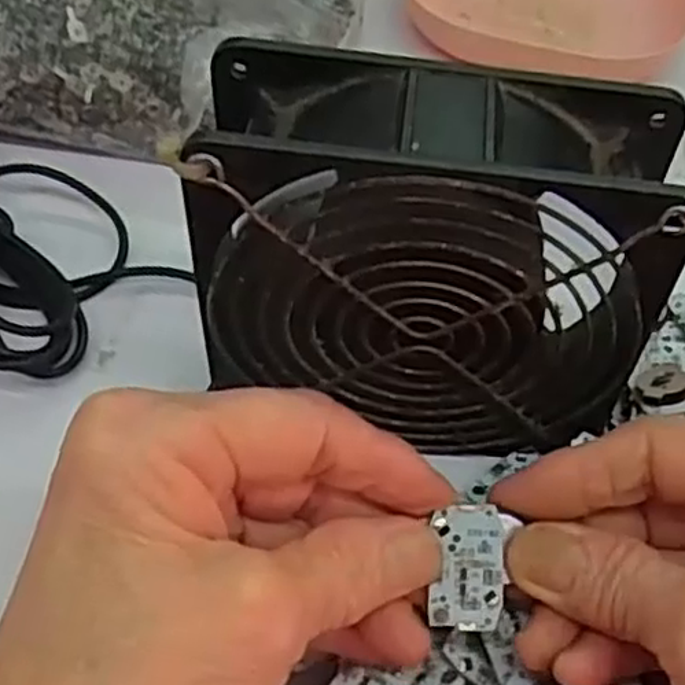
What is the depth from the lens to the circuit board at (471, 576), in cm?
21.6
